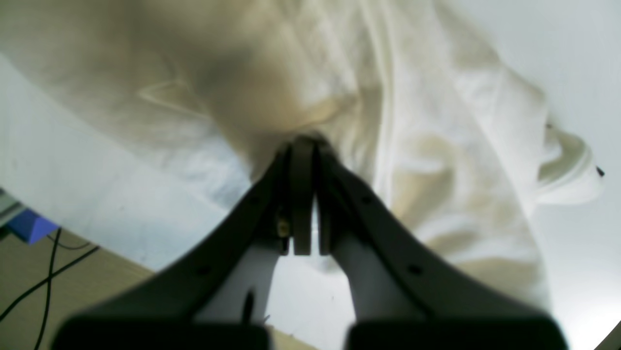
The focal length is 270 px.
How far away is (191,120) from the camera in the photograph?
122 millimetres

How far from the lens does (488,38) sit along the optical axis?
0.116 meters

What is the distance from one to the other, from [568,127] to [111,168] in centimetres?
22.5

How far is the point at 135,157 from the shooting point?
0.125 metres

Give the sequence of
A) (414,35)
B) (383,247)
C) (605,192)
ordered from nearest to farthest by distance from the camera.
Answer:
(383,247) → (414,35) → (605,192)

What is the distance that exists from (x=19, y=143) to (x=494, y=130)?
0.720ft

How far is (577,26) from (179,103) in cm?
18.3

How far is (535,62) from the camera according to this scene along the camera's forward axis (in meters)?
0.121

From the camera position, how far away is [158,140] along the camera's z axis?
0.400 feet

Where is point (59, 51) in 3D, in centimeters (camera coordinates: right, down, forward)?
(-10.5, -5.1, 10.9)

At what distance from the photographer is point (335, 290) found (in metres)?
0.162

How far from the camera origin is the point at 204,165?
0.127 m

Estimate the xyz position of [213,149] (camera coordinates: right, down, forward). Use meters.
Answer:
(-0.047, -0.012, 0.126)

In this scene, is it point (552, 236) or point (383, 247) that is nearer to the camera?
point (383, 247)

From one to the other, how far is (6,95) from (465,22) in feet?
0.660

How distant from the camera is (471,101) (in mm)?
117

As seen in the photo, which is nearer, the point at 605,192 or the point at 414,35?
the point at 414,35

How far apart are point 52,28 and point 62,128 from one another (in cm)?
4.1

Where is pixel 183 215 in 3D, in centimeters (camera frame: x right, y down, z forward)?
(-6.7, 2.1, 13.8)

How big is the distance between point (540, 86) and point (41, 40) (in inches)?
8.69

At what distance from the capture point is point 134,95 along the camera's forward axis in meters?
0.116

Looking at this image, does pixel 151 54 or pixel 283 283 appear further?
pixel 283 283

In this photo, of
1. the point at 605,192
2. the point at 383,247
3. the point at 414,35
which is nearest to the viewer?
the point at 383,247
